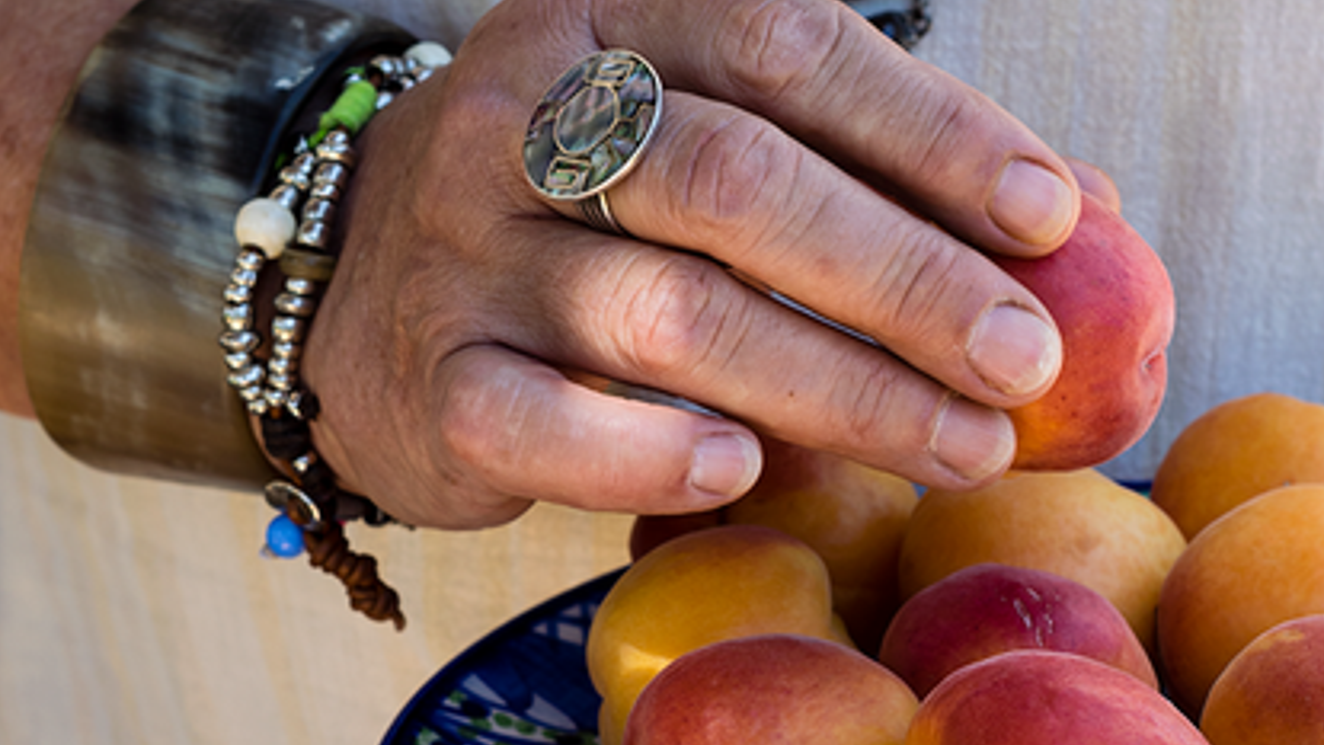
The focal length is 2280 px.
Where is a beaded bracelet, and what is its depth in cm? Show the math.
Position in the image: (289, 324)
Edge pixels: (295, 554), (366, 62)
Apparent span = sqrt((366 - 295)^2 + (554 - 62)^2) = 497 px
True span ≈ 8.1 cm
Depth = focal length * true span / apparent span = 2280 * 8.1 / 497 = 37.2 cm
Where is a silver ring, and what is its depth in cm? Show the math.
Position in the image: (593, 132)
Edge pixels: (561, 206), (628, 49)
Apparent span = sqrt((628 - 561)^2 + (206 - 49)^2) = 171 px
True span ≈ 2.4 cm
Depth = focal length * true span / apparent span = 2280 * 2.4 / 171 = 32.0 cm
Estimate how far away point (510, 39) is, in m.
0.339
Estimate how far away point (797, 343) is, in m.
0.315
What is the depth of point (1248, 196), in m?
0.434
